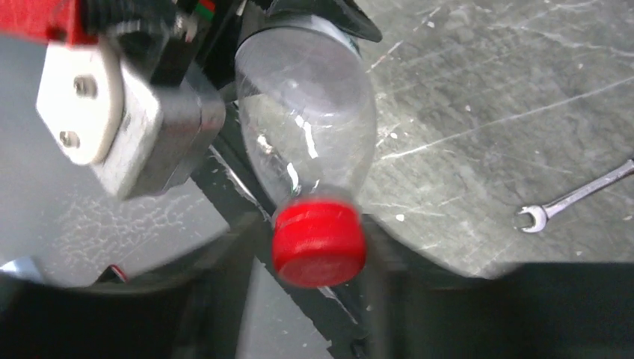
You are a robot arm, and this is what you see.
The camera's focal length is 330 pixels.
### depth of the point at (548,164)
[cm]
Somewhere near 38.9 cm.

### Tell me how far into the scene the point at (330,260) sits, measured from the camera. [cm]
Approximately 11.2 cm.

### the point at (5,166) vs the point at (401,185), which is further away
The point at (5,166) is the farther one.

### Along the viewing direction, how far away is the point at (200,192)? [cm]
46.7 cm from the camera.

### closer to camera: the point at (17,235) or the point at (614,256)?
Going with the point at (614,256).

